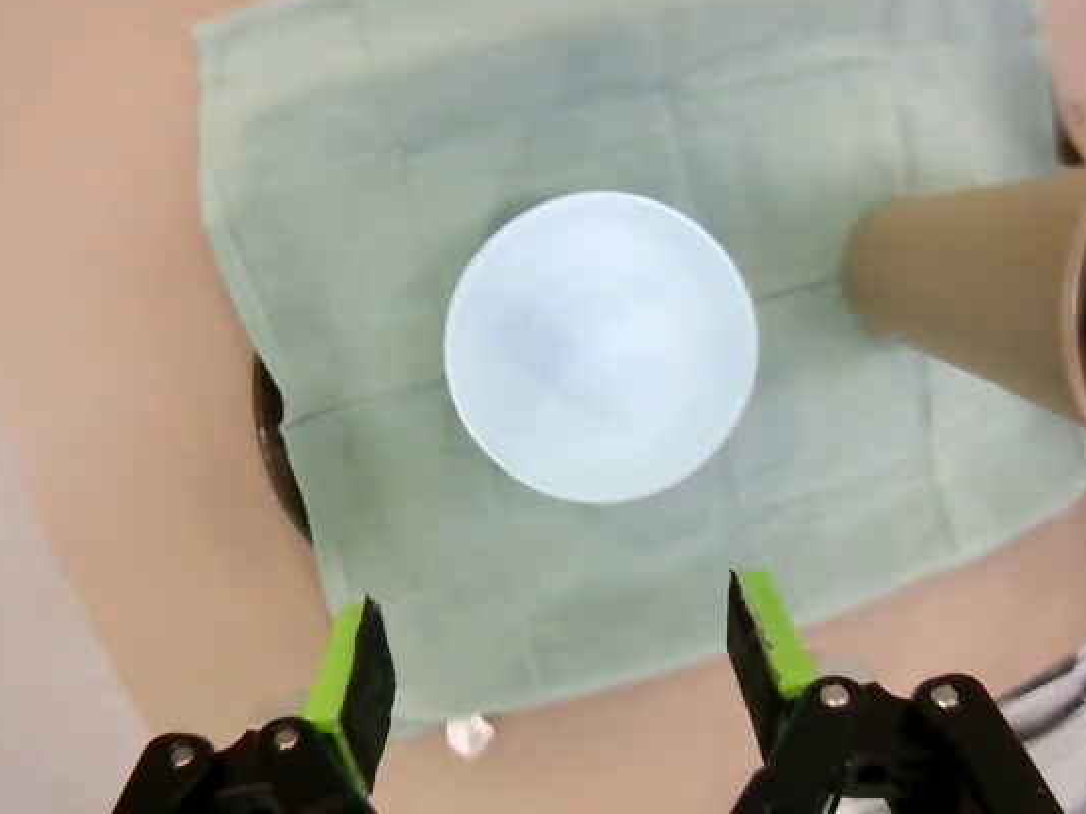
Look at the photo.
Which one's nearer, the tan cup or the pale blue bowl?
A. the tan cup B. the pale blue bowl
A
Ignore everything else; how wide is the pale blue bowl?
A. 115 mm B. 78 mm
A
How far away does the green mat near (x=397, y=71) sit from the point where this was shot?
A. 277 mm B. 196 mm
A
